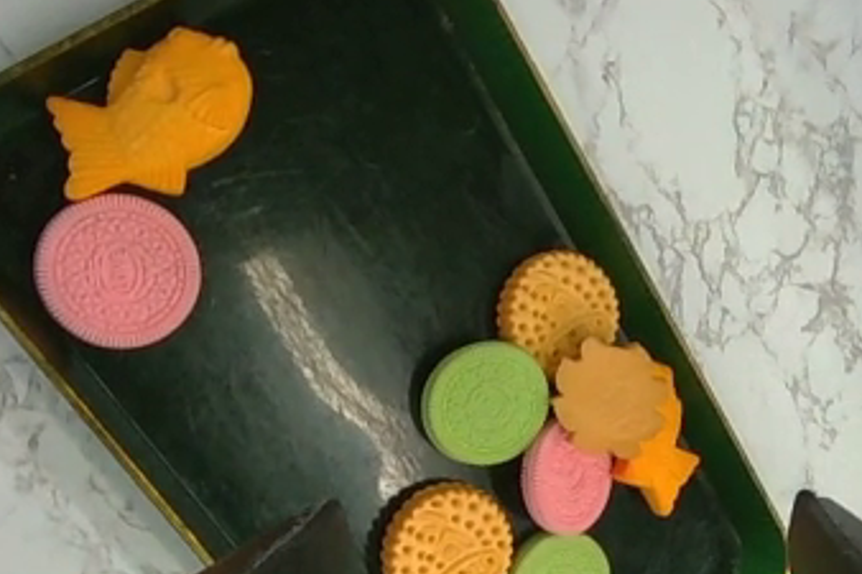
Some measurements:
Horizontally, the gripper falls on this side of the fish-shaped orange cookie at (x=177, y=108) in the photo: right
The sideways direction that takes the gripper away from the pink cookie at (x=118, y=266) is right.
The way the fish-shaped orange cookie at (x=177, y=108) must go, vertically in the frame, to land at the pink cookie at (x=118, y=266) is down.
